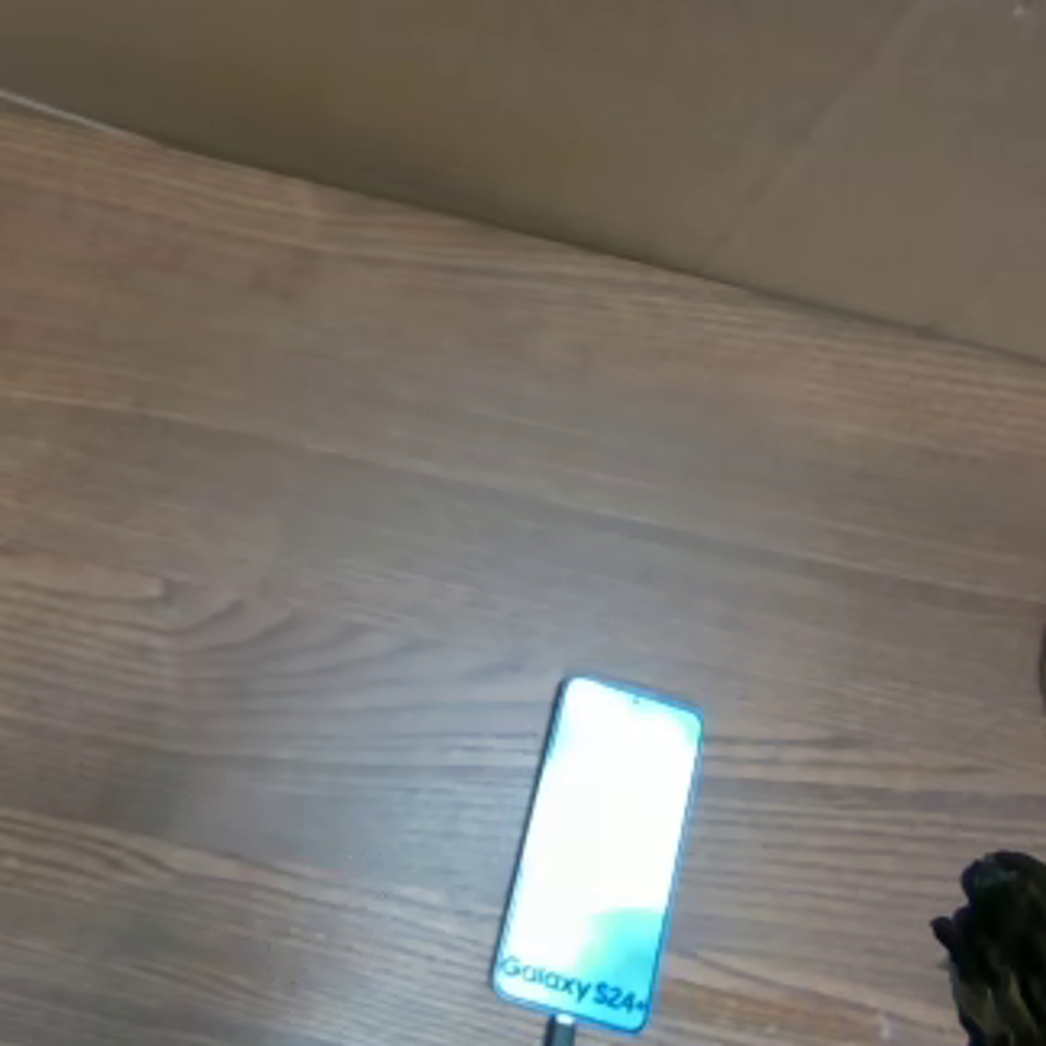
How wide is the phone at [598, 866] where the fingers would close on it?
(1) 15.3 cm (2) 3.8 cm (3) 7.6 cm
(3) 7.6 cm
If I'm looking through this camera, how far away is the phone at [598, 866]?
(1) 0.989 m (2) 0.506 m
(2) 0.506 m
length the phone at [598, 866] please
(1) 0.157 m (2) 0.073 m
(1) 0.157 m
